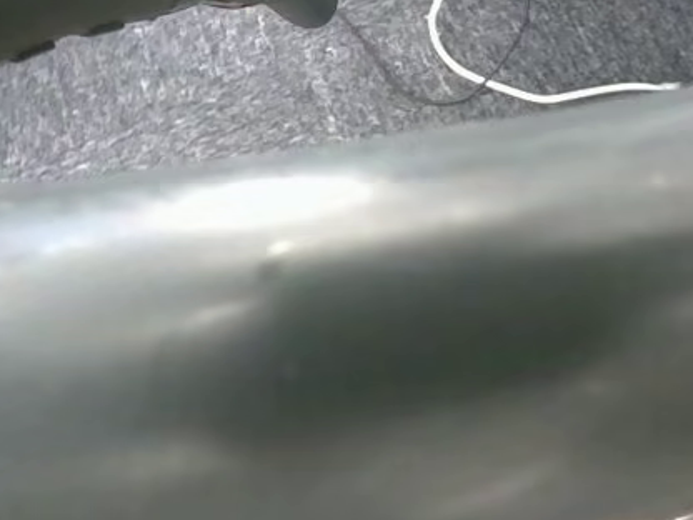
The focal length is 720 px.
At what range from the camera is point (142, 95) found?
895 millimetres

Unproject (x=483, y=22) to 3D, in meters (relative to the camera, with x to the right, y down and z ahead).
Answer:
(0.151, -0.259, 0.768)

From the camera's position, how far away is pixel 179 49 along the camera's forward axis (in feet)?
2.959

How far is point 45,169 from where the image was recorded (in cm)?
90.4

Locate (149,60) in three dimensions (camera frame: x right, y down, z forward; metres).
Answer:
(-0.236, -0.243, 0.911)

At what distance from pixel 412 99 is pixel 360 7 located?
0.144m

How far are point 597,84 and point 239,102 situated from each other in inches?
15.78

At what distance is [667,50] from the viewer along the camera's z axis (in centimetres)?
69.8

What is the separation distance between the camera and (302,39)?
33.25 inches

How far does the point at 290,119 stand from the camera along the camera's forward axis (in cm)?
81.5

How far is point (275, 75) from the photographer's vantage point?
84.1 cm

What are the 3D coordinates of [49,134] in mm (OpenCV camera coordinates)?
(-355, -153, 921)

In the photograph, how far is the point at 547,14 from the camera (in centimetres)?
75.1

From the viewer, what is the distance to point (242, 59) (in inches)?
34.07
